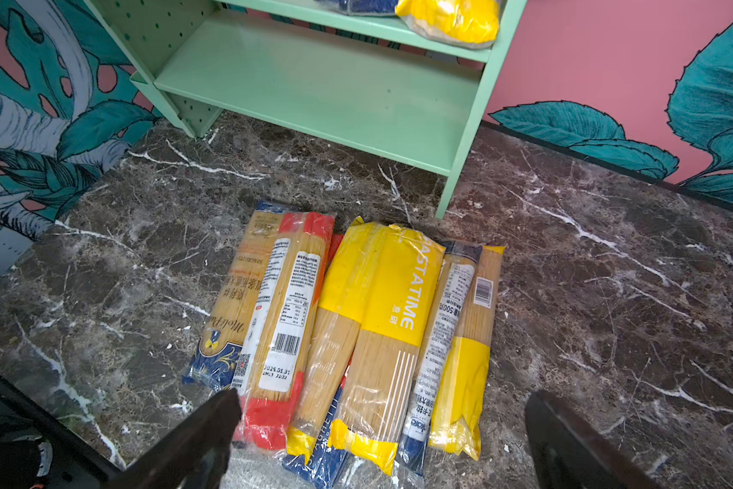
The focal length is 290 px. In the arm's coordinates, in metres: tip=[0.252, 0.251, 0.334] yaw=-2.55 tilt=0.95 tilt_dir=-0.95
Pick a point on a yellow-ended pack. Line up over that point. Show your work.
Yellow-ended pack: at (365, 430)
Spot straight below the gripper: (386, 404)
Gap right in the picture ≈ -0.023 m
Gap up in the picture ≈ -0.023 m
Picture right, in the arm's axes = (cos(yaw), sin(yaw)) = (cos(-2.55), sin(-2.55)) = (-0.830, -0.558)
Picture up, in the arm's axes = (-sin(yaw), cos(yaw)) = (0.558, -0.830)
Move = gap right * picture right + gap up * picture up = -0.023 * (-0.830, -0.558) + (-0.023) * (0.558, -0.830) = (0.006, 0.032) m
Target = tip + move = (0.252, 0.251) + (0.006, 0.032) = (0.258, 0.283) m
Length of the move = sqrt(0.006^2 + 0.032^2) = 0.033 m
Lined up to begin with (within 0.02 m)? 0.033 >= 0.02, so no
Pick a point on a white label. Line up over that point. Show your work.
White label: at (417, 423)
Spot straight below the gripper: (386, 404)
Gap right in the picture ≈ 0.035 m
Gap up in the picture ≈ -0.018 m
Picture right, in the arm's axes = (cos(yaw), sin(yaw)) = (cos(-2.55), sin(-2.55)) = (-0.830, -0.558)
Picture up, in the arm's axes = (-sin(yaw), cos(yaw)) = (0.558, -0.830)
Move = gap right * picture right + gap up * picture up = 0.035 * (-0.830, -0.558) + (-0.018) * (0.558, -0.830) = (-0.039, -0.005) m
Target = tip + move = (0.252, 0.251) + (-0.039, -0.005) = (0.213, 0.246) m
Length of the move = sqrt((-0.039)^2 + (-0.005)^2) = 0.039 m
Lined up to begin with (within 0.02 m)? 0.039 >= 0.02, so no
